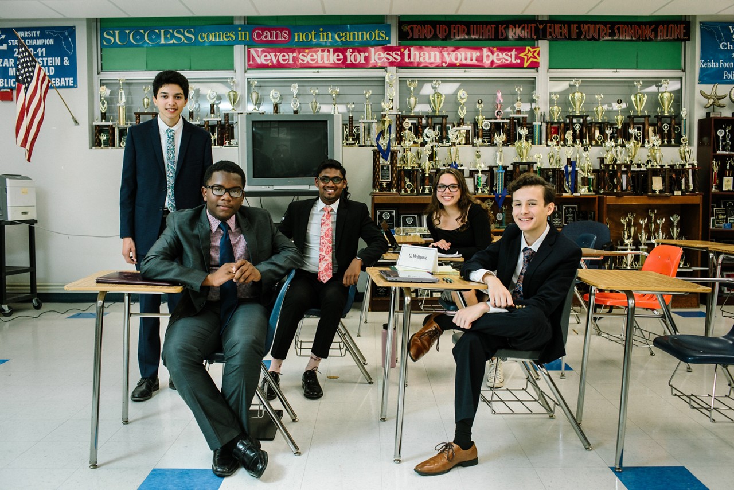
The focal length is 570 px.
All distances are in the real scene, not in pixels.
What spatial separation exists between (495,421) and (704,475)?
0.88 m

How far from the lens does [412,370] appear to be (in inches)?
142

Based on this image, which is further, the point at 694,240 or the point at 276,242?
the point at 694,240

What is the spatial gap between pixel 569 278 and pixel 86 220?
5.31 metres

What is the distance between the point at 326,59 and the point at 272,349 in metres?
3.97

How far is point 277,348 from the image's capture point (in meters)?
2.90

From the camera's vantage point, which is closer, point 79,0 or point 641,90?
point 79,0

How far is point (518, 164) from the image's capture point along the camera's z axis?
5824 mm

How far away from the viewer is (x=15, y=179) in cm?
534

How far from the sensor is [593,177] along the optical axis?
5.96 meters

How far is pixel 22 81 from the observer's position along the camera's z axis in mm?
5348

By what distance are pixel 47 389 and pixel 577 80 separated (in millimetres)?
5594

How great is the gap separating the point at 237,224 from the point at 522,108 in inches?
179

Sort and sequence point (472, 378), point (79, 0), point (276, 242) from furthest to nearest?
point (79, 0) → point (276, 242) → point (472, 378)

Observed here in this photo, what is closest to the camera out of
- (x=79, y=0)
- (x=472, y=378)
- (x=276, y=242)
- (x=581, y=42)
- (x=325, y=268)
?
(x=472, y=378)

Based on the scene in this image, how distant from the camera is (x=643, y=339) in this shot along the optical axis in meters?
4.41

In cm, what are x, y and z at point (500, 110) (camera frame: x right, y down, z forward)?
(142, -143, 604)

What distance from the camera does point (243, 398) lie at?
7.16ft

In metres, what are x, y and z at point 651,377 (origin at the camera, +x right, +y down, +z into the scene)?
(1.74, 0.81, 3.47)

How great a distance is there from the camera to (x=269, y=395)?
3.04 m

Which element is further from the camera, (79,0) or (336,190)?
(79,0)

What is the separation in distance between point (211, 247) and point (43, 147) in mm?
4501

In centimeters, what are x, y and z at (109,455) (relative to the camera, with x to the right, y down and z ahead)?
(-107, 87, 235)
